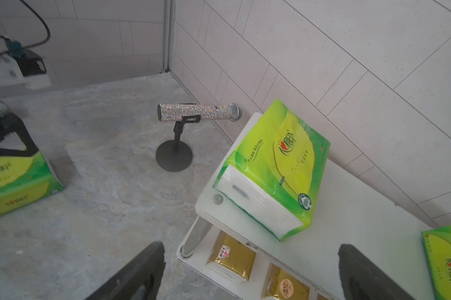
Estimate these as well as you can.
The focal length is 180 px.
The green pack located at (269,176) lies to the gripper's right.
Along where the gripper points, the separation between its tips and the green pack located at (269,176) is 82 mm.
